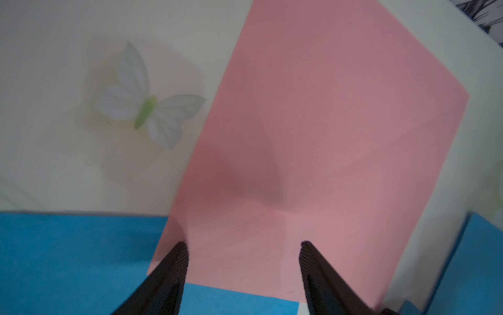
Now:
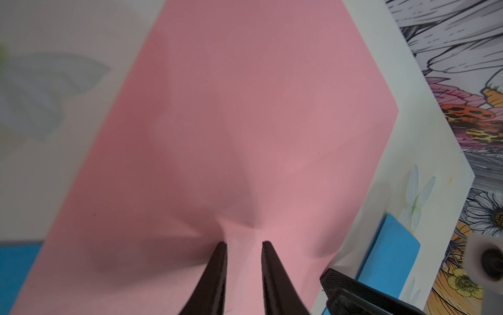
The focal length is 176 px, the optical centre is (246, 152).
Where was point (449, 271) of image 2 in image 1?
out of view
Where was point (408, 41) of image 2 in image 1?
[474, 17]
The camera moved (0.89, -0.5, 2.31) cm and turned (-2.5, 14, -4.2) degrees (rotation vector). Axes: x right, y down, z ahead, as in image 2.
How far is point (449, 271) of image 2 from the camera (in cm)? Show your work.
In image 1: out of view, so can't triangulate
Depth by eye ≈ 47.3 cm
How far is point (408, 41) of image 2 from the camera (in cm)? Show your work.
In image 1: (474, 17)
Lens distortion: small, but non-square pixels can throw off triangulation
Depth by eye ≈ 17.3 cm
